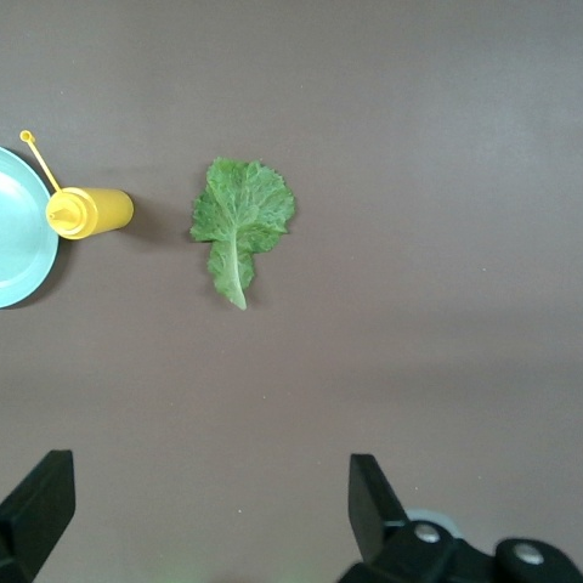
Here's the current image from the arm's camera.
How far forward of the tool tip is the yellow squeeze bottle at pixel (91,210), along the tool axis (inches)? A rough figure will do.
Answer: About 11 in along the axis.
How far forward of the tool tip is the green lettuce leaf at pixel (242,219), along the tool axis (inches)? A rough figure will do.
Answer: About 16 in along the axis.
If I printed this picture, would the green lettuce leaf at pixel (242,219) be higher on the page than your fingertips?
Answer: Yes.
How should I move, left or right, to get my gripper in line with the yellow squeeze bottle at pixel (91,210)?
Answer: Left, judging by the image.
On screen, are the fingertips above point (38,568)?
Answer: Yes.
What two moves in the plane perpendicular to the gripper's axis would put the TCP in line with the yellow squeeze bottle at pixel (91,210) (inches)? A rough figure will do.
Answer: It's 5 in to the left and 4 in up in the gripper's frame.
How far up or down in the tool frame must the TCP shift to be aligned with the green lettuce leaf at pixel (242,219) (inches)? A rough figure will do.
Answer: The TCP, moving up or down in the gripper's frame to center on the green lettuce leaf at pixel (242,219), needs to go 4 in up.
